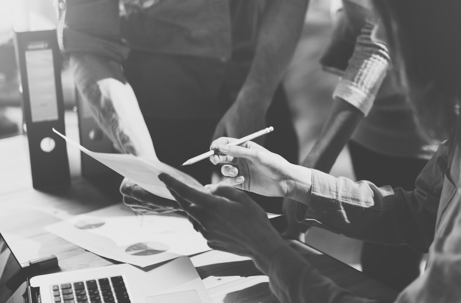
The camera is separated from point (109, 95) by 1.36 m.
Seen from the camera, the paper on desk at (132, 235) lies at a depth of 1.23 m.
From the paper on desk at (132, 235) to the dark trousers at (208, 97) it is 0.42 m.
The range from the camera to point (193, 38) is 1.44 m.
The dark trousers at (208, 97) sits 1.52 m from the camera.
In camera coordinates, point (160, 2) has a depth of 1.40 m.
